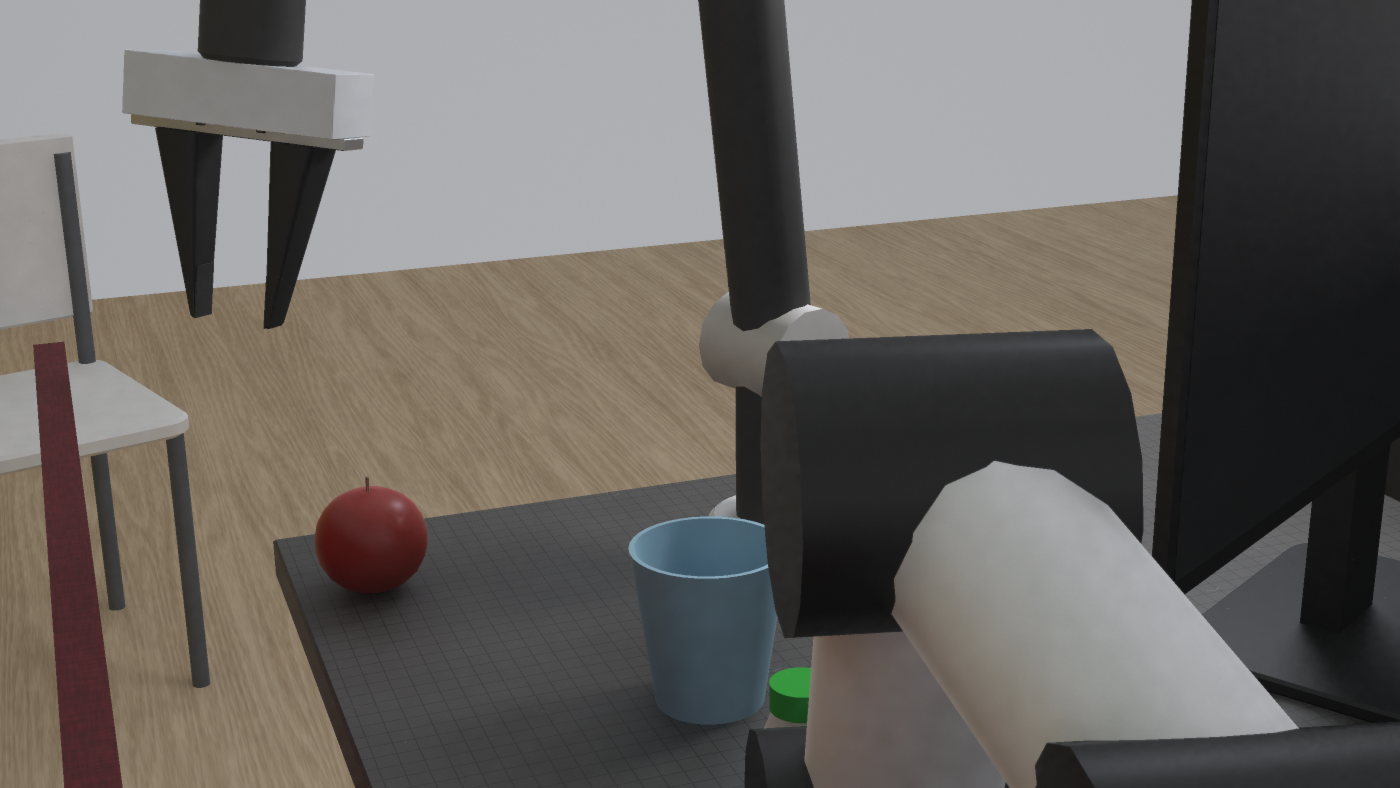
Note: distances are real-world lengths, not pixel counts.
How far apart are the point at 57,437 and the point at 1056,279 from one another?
180.75 inches

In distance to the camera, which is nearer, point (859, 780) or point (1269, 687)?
point (859, 780)

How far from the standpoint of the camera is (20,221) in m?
2.948

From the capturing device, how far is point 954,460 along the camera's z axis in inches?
22.46

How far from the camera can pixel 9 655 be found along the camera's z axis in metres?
3.036

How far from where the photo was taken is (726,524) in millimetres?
1063

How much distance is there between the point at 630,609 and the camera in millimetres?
1172

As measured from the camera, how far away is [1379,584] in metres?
1.172

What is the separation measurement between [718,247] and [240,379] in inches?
72.24

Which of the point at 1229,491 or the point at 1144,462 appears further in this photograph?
the point at 1144,462

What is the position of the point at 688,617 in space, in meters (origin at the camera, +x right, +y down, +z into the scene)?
(-0.006, 0.124, 0.993)

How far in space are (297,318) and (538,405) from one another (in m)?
1.097

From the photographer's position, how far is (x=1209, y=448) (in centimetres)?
86.4

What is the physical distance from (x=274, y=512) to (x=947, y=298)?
2.258 m

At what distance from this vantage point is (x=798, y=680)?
824 mm

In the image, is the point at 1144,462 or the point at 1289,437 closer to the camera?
the point at 1289,437

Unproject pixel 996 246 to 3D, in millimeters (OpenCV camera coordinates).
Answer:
(955, -475, 5784)
